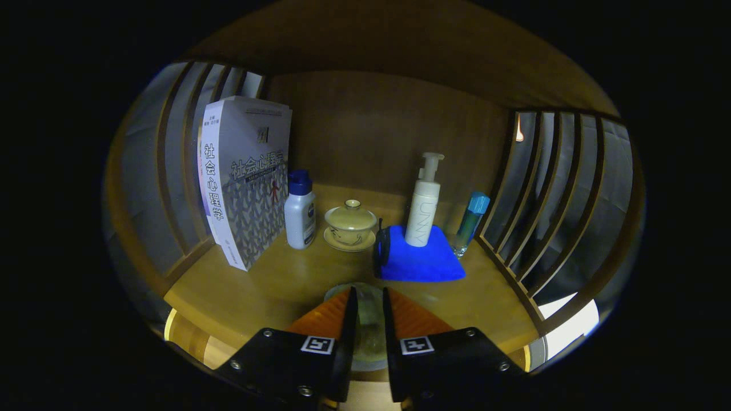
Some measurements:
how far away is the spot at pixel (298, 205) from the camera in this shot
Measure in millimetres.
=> about 245 mm
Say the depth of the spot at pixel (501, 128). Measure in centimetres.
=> about 28.4 cm
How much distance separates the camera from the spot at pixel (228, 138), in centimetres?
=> about 13.5 cm
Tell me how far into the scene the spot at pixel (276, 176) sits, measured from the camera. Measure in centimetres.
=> about 26.9 cm
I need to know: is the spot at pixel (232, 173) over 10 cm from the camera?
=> yes
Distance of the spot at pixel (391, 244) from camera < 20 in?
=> yes
